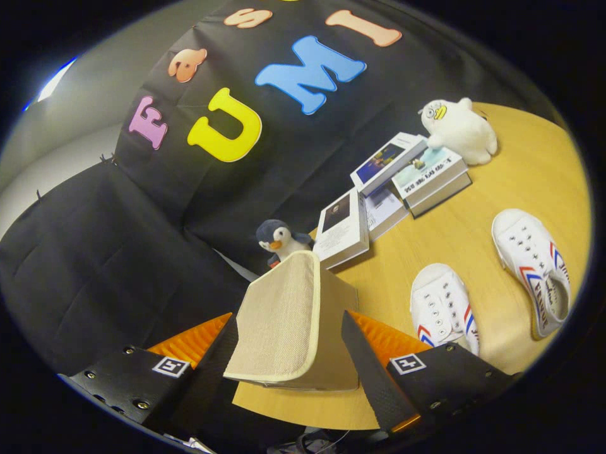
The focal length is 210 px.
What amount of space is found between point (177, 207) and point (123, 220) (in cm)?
33.5

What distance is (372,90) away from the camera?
0.585 meters

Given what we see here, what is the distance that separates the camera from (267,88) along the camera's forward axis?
637 millimetres

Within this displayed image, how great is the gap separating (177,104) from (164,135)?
0.206 m

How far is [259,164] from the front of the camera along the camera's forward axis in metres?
0.849

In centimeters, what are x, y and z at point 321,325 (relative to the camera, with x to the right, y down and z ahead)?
(2.7, 15.0, 24.8)

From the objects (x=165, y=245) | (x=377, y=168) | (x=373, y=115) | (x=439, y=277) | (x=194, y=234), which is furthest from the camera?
(x=194, y=234)

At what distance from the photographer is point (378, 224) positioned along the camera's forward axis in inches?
19.15

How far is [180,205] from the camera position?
3.327 ft

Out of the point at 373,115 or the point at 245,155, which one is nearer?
the point at 373,115

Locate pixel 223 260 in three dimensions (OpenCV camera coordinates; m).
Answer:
(-0.458, 0.219, 1.125)

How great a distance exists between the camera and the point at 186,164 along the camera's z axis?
0.874 metres

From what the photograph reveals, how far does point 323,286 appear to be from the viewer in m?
0.310

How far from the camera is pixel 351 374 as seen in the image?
22.9cm

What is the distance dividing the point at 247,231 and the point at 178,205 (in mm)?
444

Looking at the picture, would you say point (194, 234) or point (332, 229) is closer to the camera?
point (332, 229)

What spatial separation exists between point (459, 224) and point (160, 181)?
128.8 centimetres

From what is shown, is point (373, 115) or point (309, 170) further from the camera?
point (309, 170)

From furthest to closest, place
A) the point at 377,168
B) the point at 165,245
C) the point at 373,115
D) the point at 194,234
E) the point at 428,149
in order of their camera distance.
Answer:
the point at 194,234 → the point at 165,245 → the point at 373,115 → the point at 377,168 → the point at 428,149

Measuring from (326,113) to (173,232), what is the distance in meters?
1.013

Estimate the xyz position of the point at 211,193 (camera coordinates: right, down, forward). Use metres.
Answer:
(-0.457, -0.199, 0.956)

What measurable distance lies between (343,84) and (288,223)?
0.761 metres

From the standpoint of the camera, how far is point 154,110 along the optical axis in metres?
0.703
